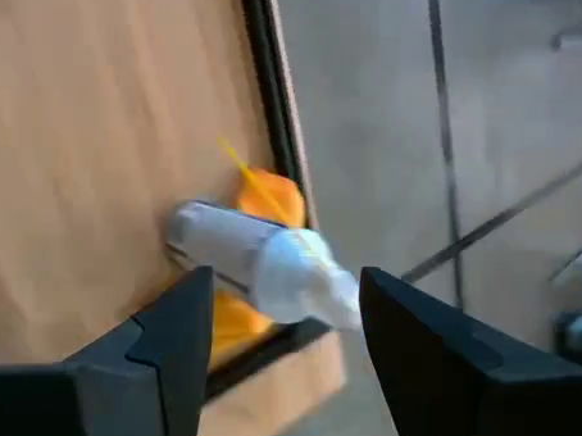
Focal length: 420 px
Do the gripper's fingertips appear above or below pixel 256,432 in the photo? The gripper's fingertips appear above pixel 256,432 in the photo.
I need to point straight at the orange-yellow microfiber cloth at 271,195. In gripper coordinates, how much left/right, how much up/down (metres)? In the tool frame, pointing the fingers straight at the orange-yellow microfiber cloth at 271,195 calls for a shift of 0.002 metres right and 0.074 metres down.
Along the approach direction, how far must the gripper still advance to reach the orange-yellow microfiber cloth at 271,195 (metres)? Ignoring sideways offset, the orange-yellow microfiber cloth at 271,195 is ahead of the fingertips along the gripper's pointing direction by 0.307 metres.
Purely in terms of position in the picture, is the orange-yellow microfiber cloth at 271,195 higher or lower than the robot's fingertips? The orange-yellow microfiber cloth at 271,195 is higher in the picture.
